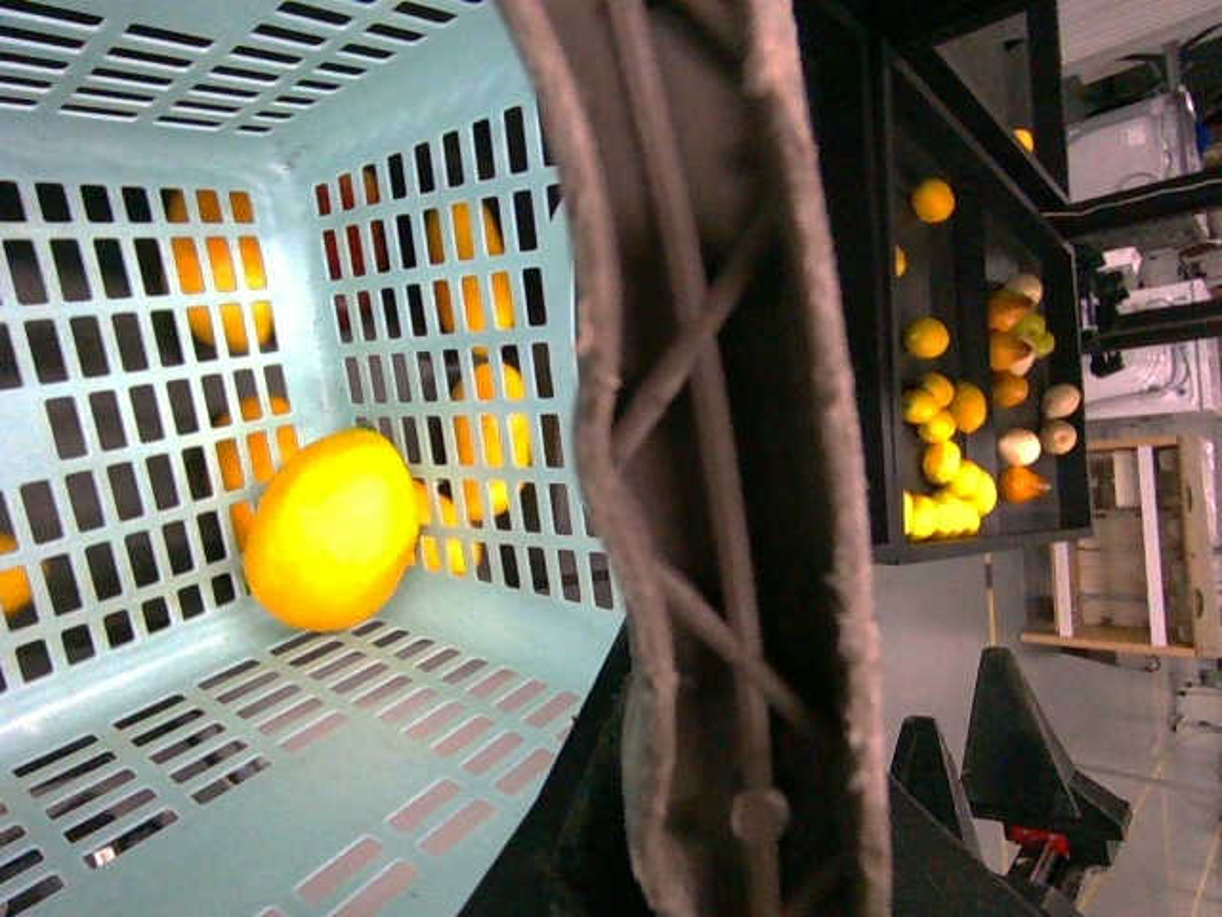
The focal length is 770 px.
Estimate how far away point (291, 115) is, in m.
0.28
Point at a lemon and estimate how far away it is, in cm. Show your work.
Location: (329, 530)
Edges: (276, 618), (393, 446)
Span in the image = sqrt((393 - 276)^2 + (618 - 446)^2) = 208 px
True span ≈ 8.1 cm
Distance = focal length * true span / span in the image = 770 * 8.1 / 208 = 30.0 cm
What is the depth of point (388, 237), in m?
0.29
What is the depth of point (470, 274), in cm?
27.6
